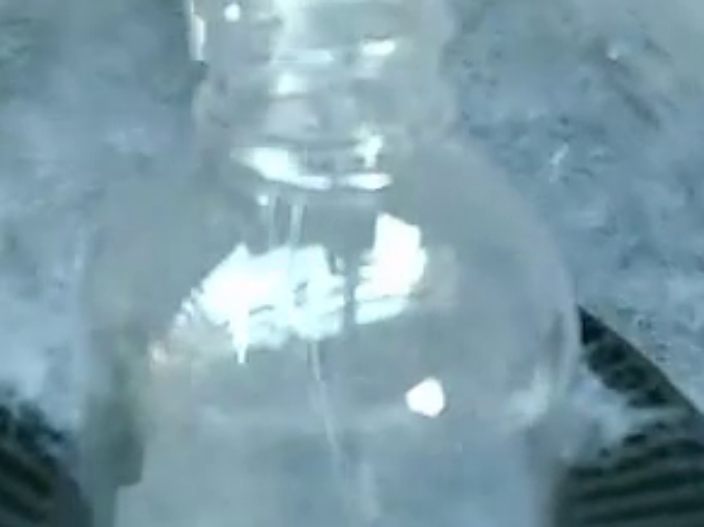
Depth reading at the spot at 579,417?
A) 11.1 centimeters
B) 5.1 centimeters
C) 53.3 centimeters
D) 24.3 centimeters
A) 11.1 centimeters
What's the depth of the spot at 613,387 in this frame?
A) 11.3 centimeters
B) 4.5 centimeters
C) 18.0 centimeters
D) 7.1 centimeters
A) 11.3 centimeters
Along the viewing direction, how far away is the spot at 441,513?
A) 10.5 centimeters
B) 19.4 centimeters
A) 10.5 centimeters
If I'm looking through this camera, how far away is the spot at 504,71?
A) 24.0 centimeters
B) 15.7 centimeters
A) 24.0 centimeters
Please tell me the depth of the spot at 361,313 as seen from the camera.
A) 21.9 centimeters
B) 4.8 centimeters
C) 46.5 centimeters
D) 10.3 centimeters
D) 10.3 centimeters
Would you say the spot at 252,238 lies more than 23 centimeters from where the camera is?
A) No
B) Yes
A) No
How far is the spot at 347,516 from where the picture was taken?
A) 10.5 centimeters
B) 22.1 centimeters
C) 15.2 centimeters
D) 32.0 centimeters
A) 10.5 centimeters
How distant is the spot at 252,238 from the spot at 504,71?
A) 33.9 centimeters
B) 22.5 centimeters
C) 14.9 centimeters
C) 14.9 centimeters
